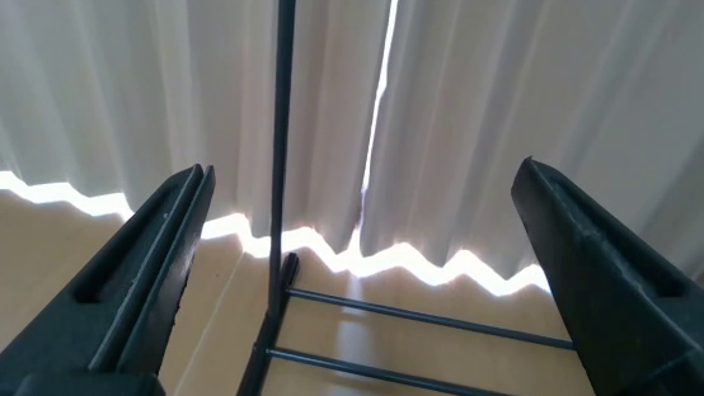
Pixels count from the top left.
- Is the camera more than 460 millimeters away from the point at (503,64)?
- Yes
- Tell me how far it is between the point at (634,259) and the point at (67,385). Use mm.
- 169 millimeters
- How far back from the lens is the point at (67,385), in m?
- 0.093 meters
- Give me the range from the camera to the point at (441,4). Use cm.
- 73.7 centimeters
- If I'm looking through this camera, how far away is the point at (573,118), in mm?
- 814 millimeters
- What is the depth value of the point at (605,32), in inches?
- 28.5 inches
